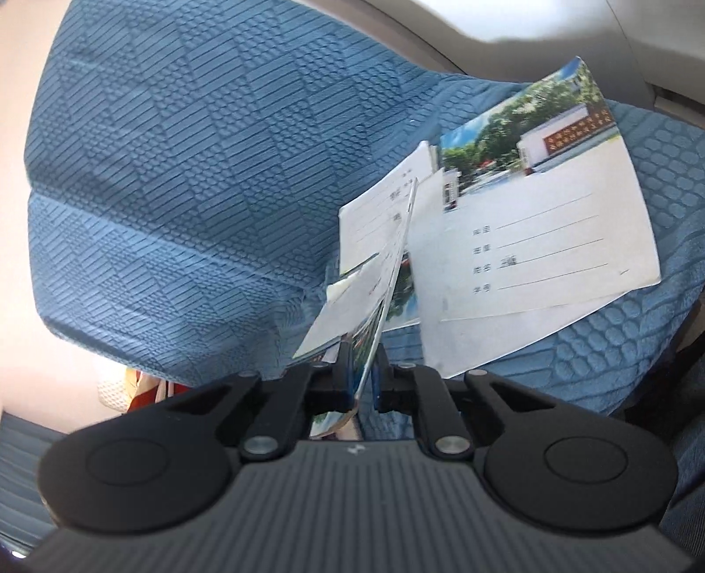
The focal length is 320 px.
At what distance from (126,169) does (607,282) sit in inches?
19.69

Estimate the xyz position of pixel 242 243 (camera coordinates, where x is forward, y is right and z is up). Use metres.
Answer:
(0.423, -0.155, 0.045)

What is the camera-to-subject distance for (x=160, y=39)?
255 millimetres

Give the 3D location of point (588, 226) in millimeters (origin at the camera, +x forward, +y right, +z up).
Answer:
(166, 147, 32)

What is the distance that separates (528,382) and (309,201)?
353 mm

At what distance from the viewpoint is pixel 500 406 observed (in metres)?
0.067

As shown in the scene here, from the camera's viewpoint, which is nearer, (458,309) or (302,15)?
(458,309)

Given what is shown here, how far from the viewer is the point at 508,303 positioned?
21.0 centimetres

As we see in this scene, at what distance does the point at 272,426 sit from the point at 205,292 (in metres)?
0.491

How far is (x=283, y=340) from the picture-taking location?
537mm

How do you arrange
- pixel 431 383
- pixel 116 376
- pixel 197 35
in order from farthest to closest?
pixel 116 376
pixel 197 35
pixel 431 383

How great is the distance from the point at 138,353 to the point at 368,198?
540 millimetres

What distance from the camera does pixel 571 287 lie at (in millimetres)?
171

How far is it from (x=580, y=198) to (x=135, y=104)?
465mm

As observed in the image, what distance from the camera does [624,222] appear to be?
0.145 m

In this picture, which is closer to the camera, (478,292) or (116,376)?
(478,292)

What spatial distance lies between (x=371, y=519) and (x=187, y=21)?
445mm

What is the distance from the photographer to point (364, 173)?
1.404ft

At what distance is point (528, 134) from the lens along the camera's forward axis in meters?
0.219

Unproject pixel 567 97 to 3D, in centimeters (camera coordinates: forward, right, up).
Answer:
(18.6, 16.4, 14.0)

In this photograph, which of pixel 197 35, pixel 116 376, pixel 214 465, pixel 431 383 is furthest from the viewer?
pixel 116 376

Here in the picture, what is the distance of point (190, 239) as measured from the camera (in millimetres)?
396

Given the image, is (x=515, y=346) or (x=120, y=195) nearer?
(x=515, y=346)
